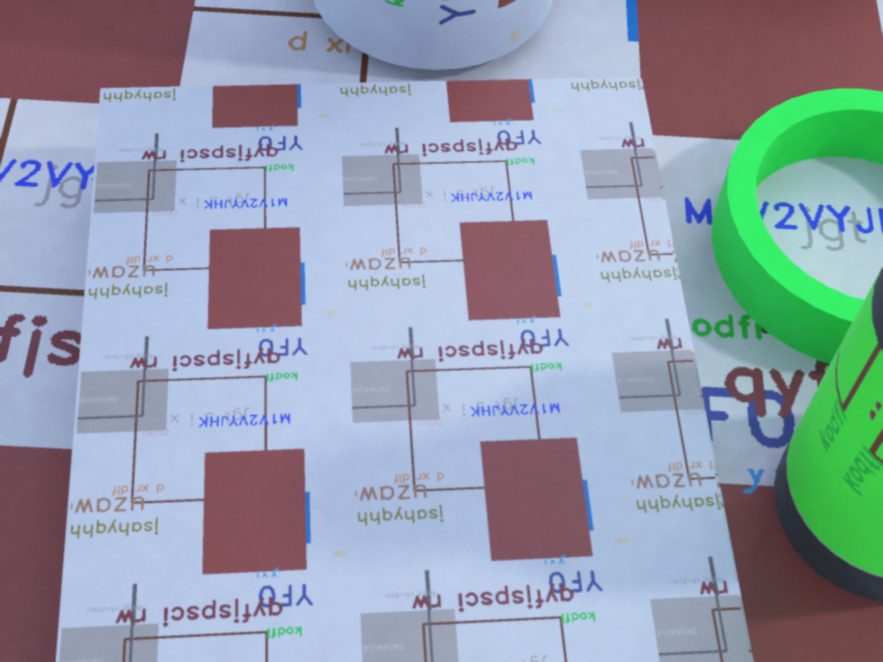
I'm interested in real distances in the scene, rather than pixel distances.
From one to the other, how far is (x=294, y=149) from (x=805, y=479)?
0.178 metres

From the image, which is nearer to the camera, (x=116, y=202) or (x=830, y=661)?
(x=830, y=661)

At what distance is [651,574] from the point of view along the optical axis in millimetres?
362

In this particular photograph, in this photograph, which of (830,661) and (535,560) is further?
(830,661)

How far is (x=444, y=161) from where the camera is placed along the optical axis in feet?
1.413

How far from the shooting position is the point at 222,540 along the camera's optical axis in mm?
361

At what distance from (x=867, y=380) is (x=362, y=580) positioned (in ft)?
0.435

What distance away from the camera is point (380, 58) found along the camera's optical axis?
1.598 ft

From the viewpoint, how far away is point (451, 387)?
38.8cm

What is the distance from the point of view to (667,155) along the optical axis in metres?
0.478

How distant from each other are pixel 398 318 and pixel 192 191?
0.075 meters

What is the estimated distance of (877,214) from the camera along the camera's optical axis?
1.539 ft

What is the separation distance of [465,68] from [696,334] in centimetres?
12.9

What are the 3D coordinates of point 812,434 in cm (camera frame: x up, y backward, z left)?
(-2.7, -37.5, -9.8)

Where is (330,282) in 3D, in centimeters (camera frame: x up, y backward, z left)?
(1.4, -40.5, 3.2)

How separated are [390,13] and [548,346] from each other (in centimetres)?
13.8

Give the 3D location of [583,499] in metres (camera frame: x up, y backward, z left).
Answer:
(-0.044, -0.372, -0.037)

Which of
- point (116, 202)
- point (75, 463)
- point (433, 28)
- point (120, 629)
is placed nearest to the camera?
point (120, 629)

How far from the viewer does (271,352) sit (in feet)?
1.286

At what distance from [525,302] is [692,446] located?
63 millimetres

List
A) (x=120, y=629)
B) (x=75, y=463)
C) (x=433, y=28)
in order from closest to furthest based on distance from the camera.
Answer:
1. (x=120, y=629)
2. (x=75, y=463)
3. (x=433, y=28)

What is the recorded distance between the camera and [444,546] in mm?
363
